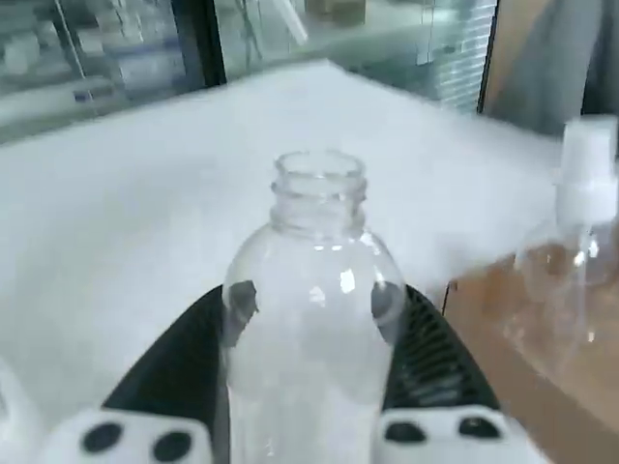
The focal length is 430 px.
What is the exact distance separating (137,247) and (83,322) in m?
0.075

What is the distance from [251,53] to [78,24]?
0.833ft

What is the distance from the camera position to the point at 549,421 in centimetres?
19.3

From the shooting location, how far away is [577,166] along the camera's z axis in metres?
0.175

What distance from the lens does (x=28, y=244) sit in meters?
0.346

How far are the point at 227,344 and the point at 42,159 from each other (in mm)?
449

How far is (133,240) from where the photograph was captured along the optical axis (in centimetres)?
34.8

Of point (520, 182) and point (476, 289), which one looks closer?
point (476, 289)

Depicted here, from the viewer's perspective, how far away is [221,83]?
0.678 metres

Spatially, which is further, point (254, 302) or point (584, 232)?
point (584, 232)

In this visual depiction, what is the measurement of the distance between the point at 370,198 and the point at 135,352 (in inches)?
8.89

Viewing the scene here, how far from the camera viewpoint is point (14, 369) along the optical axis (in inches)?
10.01

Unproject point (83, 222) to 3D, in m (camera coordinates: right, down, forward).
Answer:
(-0.197, -0.008, 0.367)

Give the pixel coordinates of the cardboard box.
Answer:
(493, 319)

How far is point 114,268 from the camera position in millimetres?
322

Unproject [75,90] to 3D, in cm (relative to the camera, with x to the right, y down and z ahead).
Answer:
(-34.5, -20.1, 62.1)

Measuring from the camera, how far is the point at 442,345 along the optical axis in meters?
0.098

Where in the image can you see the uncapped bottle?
(319, 203)

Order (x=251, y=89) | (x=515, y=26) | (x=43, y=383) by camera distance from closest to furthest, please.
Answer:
(x=43, y=383), (x=251, y=89), (x=515, y=26)
